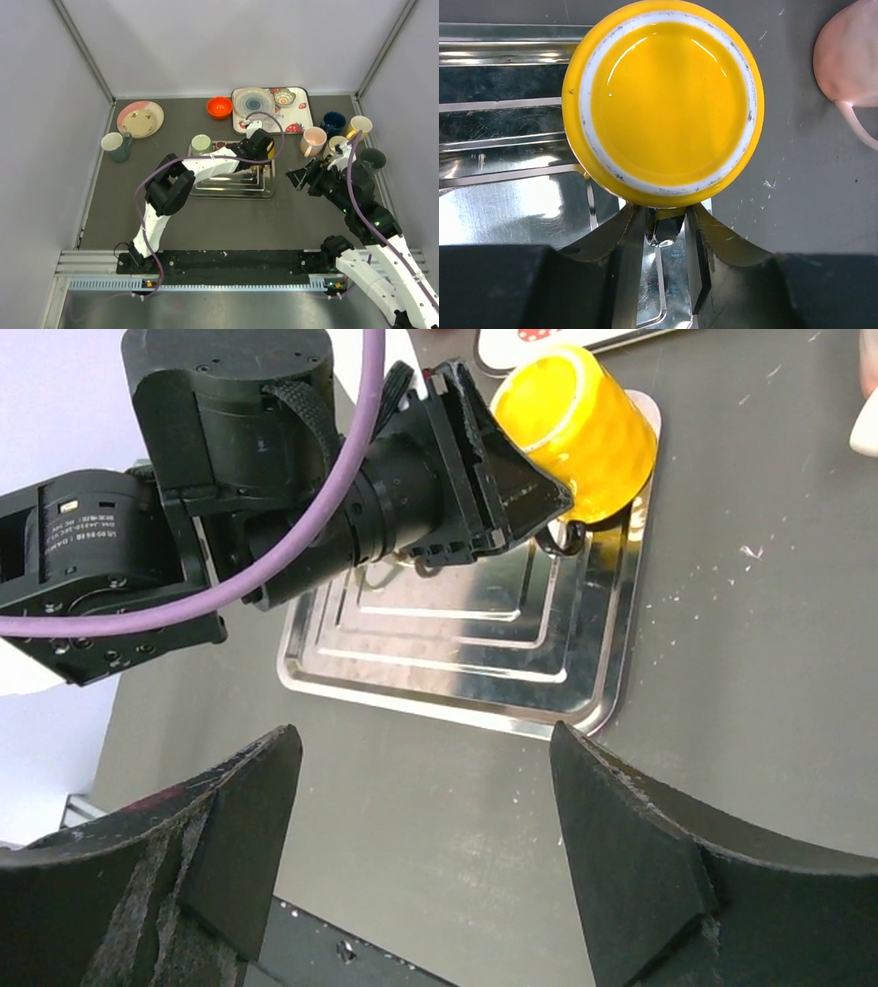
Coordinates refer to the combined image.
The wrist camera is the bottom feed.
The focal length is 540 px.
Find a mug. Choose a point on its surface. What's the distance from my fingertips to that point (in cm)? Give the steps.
Where the fingertips would meet: pixel (425, 735), depth ≈ 14.9 cm
Mug: pixel (576, 432), depth ≈ 30.2 cm
Forward = object depth − fingertip depth = 30.2 − 14.9 = 15.3 cm
Right of the fingertips ≈ 8.2 cm
Down from the fingertips ≈ -15.0 cm
Straight-line distance = √(forward² + right² + down²) = √(15.3² + 8.2² + (-15.0)²) = 22.9 cm
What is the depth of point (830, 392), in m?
0.319
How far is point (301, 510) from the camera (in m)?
0.221
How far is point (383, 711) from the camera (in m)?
0.466
